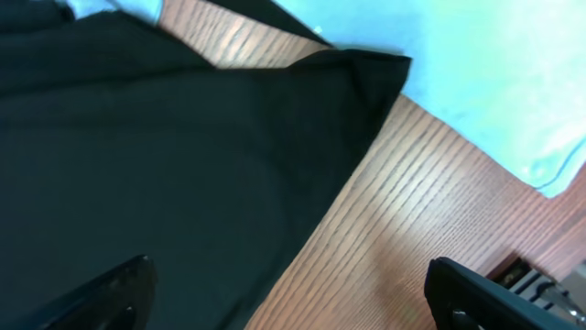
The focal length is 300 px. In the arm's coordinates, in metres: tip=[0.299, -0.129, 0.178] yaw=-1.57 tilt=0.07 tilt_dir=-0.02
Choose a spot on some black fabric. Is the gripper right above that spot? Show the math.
Black fabric: at (179, 160)
Spot straight below the gripper: (291, 130)
Error right in the image ≈ -0.105 m
Error up in the image ≈ -0.031 m
Image right, in the arm's axes = (cos(yaw), sin(yaw)) = (cos(-1.57), sin(-1.57)) = (0.001, -1.000)
Image up, in the arm's axes = (-sin(yaw), cos(yaw)) = (1.000, 0.001)
Move = error right × image right + error up × image up = -0.105 × (0.001, -1.000) + (-0.031) × (1.000, 0.001) = (-0.031, 0.105) m
New position = tip + move = (0.299, -0.129) + (-0.031, 0.105) = (0.268, -0.024) m
Distance to move = √((-0.031)² + 0.105²) = 0.109 m
Lined up (within 0.02 m)? 0.109 ≥ 0.02, so no
